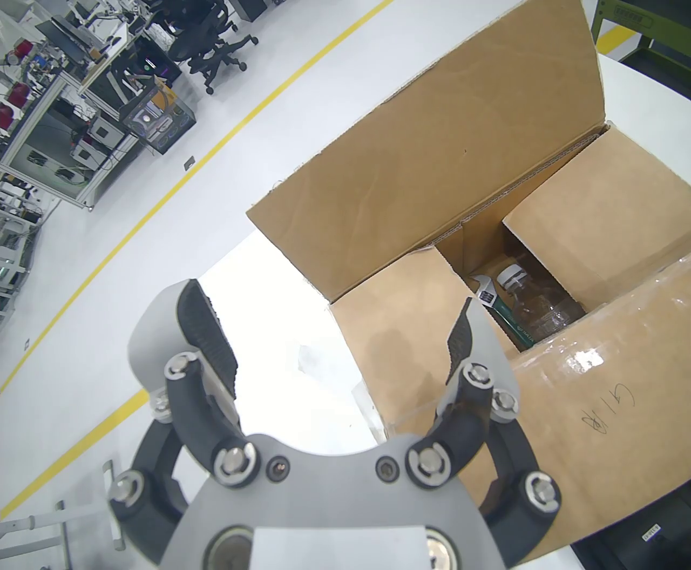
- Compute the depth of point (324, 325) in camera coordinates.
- Point (324, 325) sits about 0.45 m away.
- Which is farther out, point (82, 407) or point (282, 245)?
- I think point (82, 407).
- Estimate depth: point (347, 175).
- Close to 0.21 m.
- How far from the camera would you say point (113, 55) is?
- It's about 1.87 m away.
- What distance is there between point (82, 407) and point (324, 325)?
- About 2.36 m apart.
